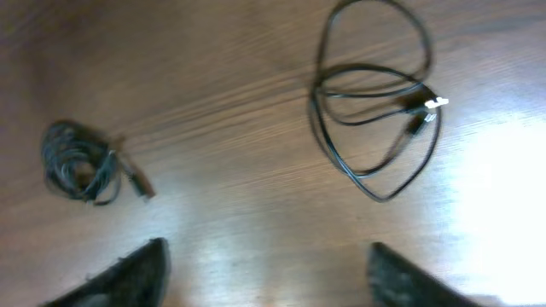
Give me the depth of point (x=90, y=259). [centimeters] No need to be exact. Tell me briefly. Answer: Roughly 45 cm from the viewpoint.
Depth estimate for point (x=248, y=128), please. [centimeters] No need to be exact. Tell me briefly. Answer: Around 29 cm.
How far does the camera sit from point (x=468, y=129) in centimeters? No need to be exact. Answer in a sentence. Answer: It's 25 cm away.
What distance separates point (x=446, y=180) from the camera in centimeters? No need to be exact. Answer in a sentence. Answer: Point (x=446, y=180) sits about 27 cm away.
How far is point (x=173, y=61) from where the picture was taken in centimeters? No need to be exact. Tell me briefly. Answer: 28 cm from the camera.
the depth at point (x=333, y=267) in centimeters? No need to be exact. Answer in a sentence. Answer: That's 34 cm.
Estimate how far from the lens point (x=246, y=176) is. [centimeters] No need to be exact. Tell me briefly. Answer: 32 cm, roughly.
